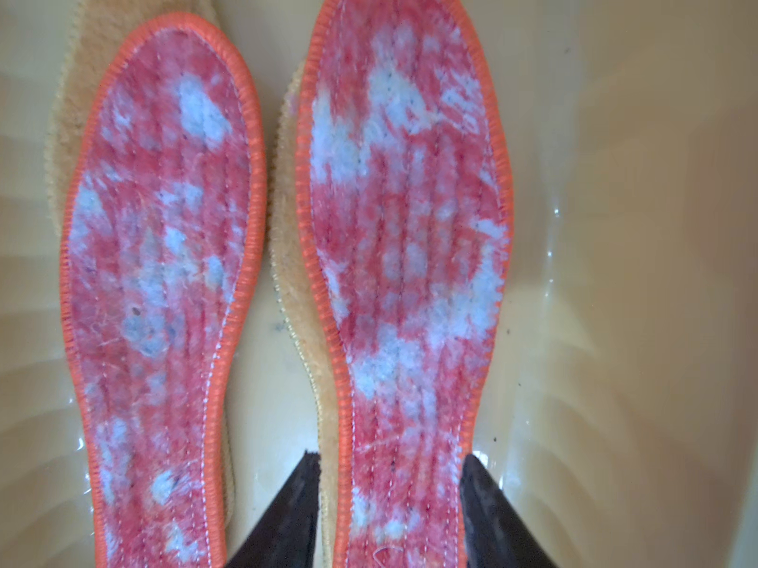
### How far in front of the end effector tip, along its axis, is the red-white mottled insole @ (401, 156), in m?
0.051 m

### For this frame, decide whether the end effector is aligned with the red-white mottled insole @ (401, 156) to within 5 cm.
no

